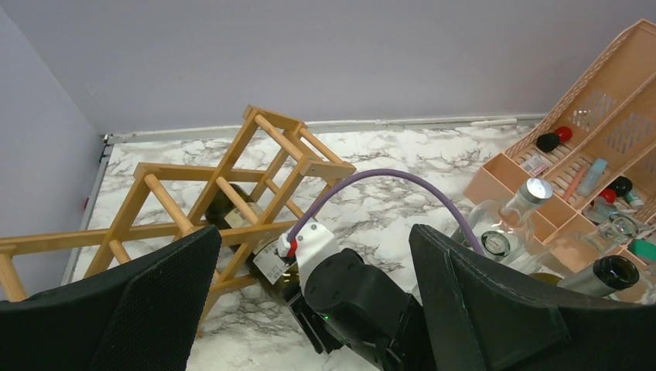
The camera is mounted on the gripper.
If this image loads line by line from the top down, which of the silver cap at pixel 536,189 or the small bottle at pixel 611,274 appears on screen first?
the silver cap
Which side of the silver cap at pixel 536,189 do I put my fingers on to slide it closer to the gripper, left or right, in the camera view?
right
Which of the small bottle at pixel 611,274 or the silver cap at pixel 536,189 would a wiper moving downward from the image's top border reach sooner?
the silver cap
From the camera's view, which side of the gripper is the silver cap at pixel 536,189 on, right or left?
right
